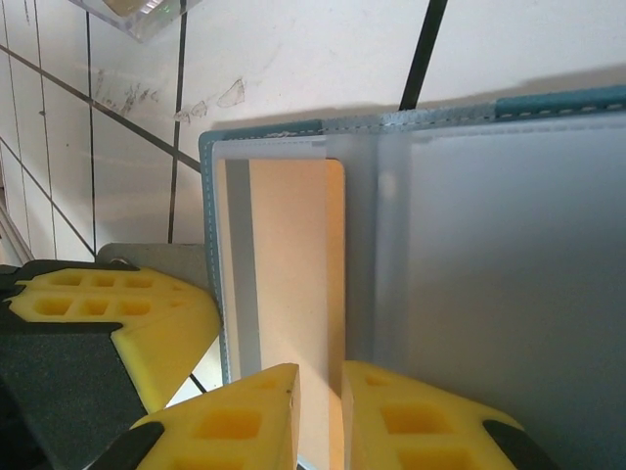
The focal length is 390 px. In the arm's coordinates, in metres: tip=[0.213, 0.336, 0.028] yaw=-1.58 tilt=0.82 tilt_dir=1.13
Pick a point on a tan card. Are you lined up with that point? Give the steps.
Tan card: pixel (294, 265)
Where the gripper would land, going straight down: (333, 374)
Offset right in the picture: about -0.013 m
Offset up in the picture: about 0.026 m
Picture right, in the arm's axes = (cos(yaw), sin(yaw)) = (cos(-1.58), sin(-1.58)) = (-0.009, -1.000)
Picture up, in the arm's axes = (-sin(yaw), cos(yaw)) = (1.000, -0.009)
Move = offset right * picture right + offset up * picture up = -0.013 * (-0.009, -1.000) + 0.026 * (1.000, -0.009) = (0.026, 0.013) m
New position = tip + move = (0.213, 0.336) + (0.026, 0.013) = (0.239, 0.349) m
Distance to move = sqrt(0.026^2 + 0.013^2) = 0.029 m
Lined up (within 0.02 m)? 0.029 >= 0.02, so no
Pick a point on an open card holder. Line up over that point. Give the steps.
Open card holder: pixel (509, 246)
Where the gripper would land, going straight down: (333, 374)
Offset right in the picture: about 0.038 m
Offset up in the picture: about 0.035 m
Picture right, in the arm's axes = (cos(yaw), sin(yaw)) = (cos(-1.58), sin(-1.58)) = (-0.009, -1.000)
Picture up, in the arm's axes = (-sin(yaw), cos(yaw)) = (1.000, -0.009)
Move = offset right * picture right + offset up * picture up = 0.038 * (-0.009, -1.000) + 0.035 * (1.000, -0.009) = (0.035, -0.038) m
New position = tip + move = (0.213, 0.336) + (0.035, -0.038) = (0.248, 0.298) m
Distance to move = sqrt(0.035^2 + (-0.038)^2) = 0.052 m
Already lined up (within 0.02 m)? 0.052 >= 0.02, so no
